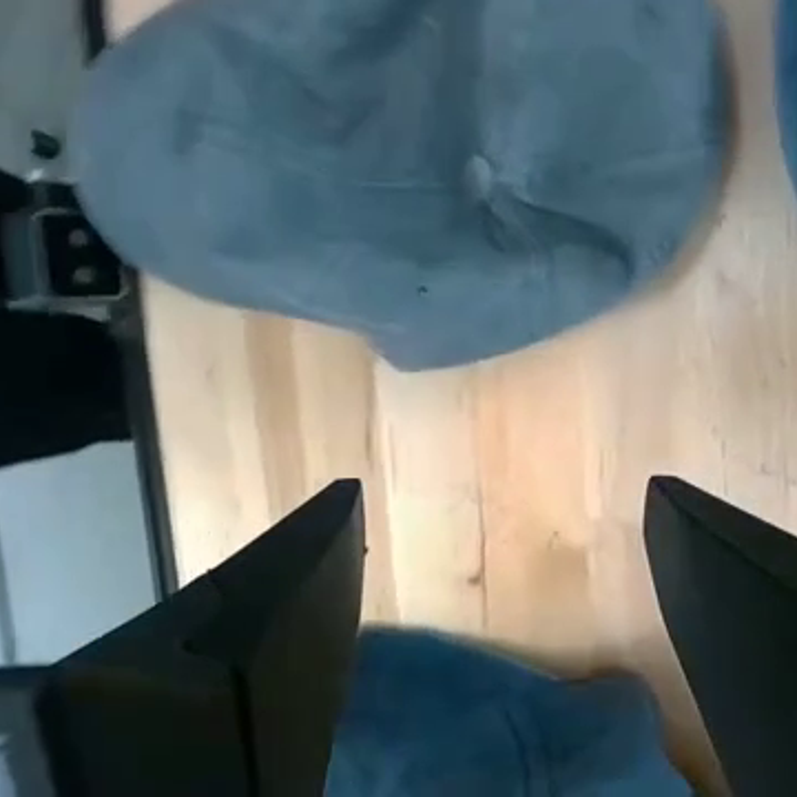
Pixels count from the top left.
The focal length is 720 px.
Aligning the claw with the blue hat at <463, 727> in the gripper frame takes 0.6 centimeters left and 16.7 centimeters down.
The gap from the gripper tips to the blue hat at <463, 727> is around 20.7 centimeters.
